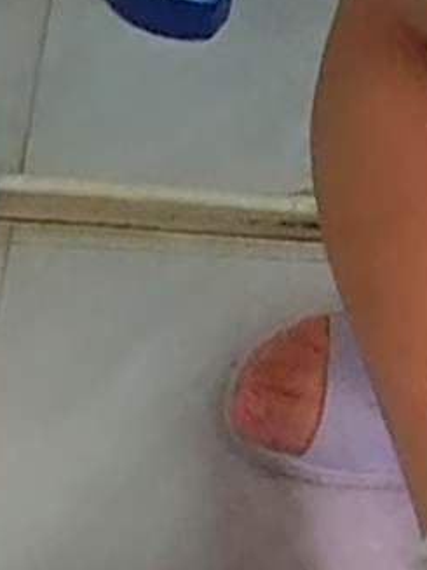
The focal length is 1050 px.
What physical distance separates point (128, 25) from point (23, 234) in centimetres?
19.5

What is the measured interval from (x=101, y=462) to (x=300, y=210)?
199 millimetres

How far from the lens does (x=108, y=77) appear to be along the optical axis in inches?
29.53

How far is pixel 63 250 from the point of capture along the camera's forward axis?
655mm

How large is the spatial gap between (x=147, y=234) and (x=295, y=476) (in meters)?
0.186

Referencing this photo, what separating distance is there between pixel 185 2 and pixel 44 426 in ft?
1.103

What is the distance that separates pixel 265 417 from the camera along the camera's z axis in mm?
579

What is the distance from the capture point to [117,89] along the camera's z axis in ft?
2.479

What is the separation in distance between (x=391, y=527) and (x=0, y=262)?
0.279 meters

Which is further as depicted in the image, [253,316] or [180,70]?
[180,70]

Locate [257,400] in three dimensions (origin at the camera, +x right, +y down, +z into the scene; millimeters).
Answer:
(24, 63, 586)

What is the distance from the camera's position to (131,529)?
1.894ft

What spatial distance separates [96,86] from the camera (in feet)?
2.453

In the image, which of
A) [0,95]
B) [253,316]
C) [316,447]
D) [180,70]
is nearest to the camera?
[316,447]

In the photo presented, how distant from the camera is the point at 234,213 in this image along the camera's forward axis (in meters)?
0.665

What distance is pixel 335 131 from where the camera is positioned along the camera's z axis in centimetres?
36.3

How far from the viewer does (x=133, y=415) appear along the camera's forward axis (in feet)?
1.947

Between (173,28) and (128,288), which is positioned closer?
(128,288)

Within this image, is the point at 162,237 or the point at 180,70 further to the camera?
the point at 180,70

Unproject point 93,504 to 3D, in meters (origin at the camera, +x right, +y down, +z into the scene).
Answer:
(-0.065, 0.118, 0.575)

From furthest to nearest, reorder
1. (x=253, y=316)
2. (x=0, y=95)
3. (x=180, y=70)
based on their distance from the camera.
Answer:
(x=180, y=70), (x=0, y=95), (x=253, y=316)

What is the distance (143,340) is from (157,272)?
5.1 cm

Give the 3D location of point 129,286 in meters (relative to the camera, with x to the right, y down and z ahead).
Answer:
(-0.051, 0.001, 0.643)
